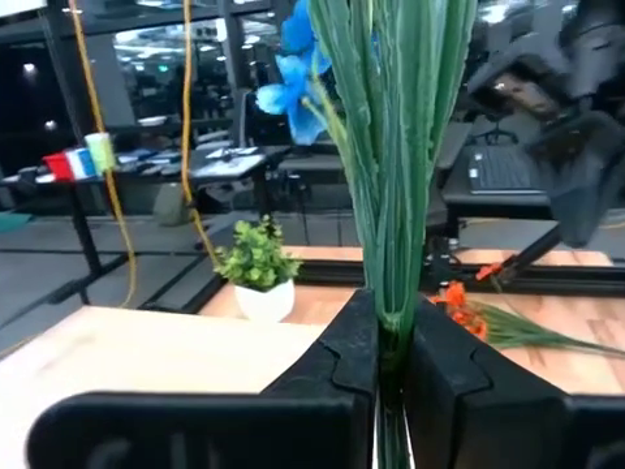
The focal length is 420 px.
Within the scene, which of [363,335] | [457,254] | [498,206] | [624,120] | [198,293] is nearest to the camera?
[363,335]

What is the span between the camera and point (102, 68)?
11.881 ft

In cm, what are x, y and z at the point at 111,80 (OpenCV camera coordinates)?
(-169.5, -130.4, 365.0)

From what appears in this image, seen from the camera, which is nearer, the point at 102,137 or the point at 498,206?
the point at 498,206

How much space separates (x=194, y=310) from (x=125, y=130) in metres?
3.39

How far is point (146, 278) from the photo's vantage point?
2835 mm

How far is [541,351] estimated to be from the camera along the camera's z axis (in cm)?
55.5

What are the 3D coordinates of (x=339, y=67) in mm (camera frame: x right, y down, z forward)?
(6, -37, 92)

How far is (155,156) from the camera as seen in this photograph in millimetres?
2620

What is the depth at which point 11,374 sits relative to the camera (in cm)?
38.8

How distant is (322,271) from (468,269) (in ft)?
0.90

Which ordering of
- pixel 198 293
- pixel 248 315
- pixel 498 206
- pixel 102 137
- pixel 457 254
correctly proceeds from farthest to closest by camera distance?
pixel 102 137 > pixel 498 206 > pixel 457 254 > pixel 198 293 > pixel 248 315

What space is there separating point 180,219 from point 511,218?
3.00 metres

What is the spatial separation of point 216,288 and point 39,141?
395.1 cm

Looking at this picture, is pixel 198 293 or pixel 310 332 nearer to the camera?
pixel 310 332

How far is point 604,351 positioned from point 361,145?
0.61 metres

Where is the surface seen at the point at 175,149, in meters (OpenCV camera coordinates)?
(-0.891, -0.556, 2.801)

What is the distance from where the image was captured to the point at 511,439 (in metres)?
0.04

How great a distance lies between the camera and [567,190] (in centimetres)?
27.2

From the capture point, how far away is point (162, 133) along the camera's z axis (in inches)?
142.17

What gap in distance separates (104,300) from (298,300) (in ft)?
7.42

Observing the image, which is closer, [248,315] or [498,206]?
[248,315]

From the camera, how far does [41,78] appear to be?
3.70 metres
